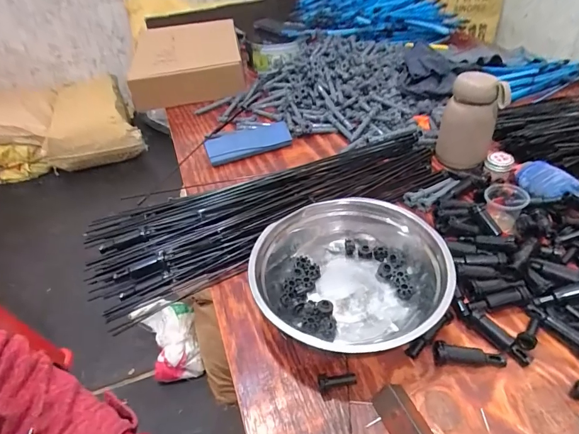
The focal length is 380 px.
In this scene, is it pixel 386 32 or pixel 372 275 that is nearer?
pixel 372 275

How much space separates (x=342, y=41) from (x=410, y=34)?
0.27 meters

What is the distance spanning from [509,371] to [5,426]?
1.495 feet

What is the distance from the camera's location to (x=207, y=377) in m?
1.13

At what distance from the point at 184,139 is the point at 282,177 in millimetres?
334

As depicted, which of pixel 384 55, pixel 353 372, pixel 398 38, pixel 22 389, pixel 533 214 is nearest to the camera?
pixel 22 389

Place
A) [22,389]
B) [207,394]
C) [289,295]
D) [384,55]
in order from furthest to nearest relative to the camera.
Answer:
1. [207,394]
2. [384,55]
3. [289,295]
4. [22,389]

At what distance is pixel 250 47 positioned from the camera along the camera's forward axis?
1034 millimetres

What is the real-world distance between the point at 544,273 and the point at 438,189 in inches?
7.54

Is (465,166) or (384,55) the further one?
(384,55)

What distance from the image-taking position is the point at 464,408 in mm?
356

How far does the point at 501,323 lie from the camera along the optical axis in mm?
416

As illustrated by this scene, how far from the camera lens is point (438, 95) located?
2.547 feet

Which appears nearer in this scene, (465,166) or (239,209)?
(239,209)

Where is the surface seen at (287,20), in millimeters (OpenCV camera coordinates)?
(-5, -683, 1308)

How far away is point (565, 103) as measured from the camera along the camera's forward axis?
77.4 cm

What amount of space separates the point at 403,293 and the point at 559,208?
0.27 m

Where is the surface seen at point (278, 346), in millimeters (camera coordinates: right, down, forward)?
(-12, 144, 420)

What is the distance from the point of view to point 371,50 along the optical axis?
3.092 ft

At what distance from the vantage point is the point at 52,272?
6.239ft

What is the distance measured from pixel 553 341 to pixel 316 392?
25.4 cm

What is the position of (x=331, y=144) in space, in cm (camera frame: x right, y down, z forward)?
(8.2, -14.3, 74.2)

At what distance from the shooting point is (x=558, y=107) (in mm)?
758
